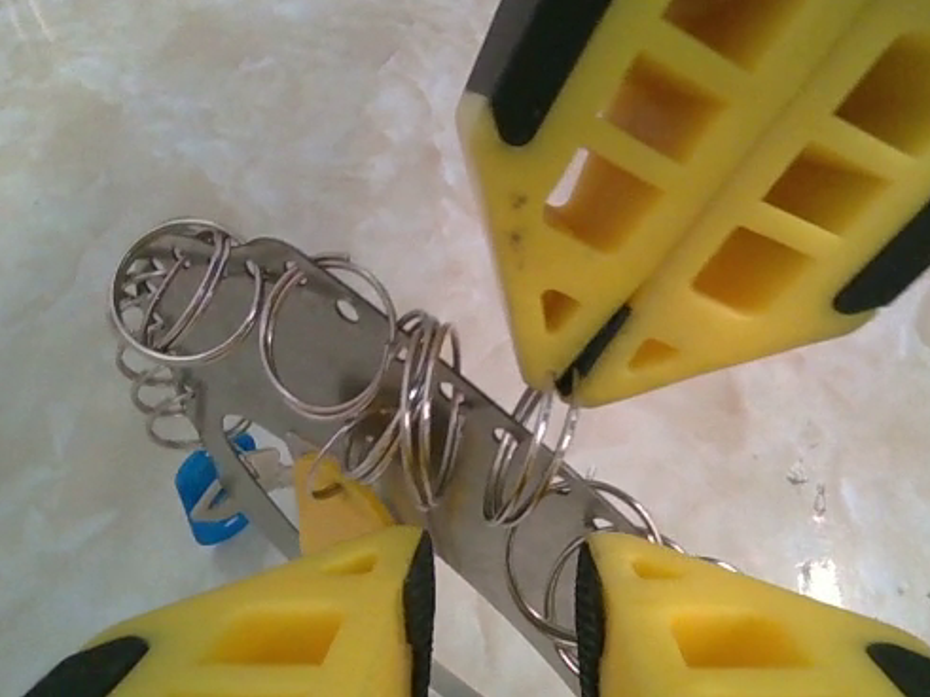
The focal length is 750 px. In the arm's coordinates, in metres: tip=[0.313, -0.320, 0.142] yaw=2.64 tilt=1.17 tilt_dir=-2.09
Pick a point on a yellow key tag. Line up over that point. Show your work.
Yellow key tag: pixel (339, 500)
Going straight down, the gripper lands at: (495, 620)
Offset right in the picture ≈ -0.024 m
Offset up in the picture ≈ 0.017 m
Picture right, in the arm's axes = (cos(yaw), sin(yaw)) = (cos(2.64), sin(2.64)) = (-0.877, 0.481)
Picture up, in the arm's axes = (-sin(yaw), cos(yaw)) = (-0.481, -0.877)
Move = offset right * picture right + offset up * picture up = -0.024 * (-0.877, 0.481) + 0.017 * (-0.481, -0.877) = (0.013, -0.026) m
Target = tip + move = (0.313, -0.320) + (0.013, -0.026) = (0.326, -0.346) m
Length of the move = sqrt(0.013^2 + (-0.026)^2) = 0.029 m
Lined up already (within 0.02 m)? 0.029 >= 0.02, so no
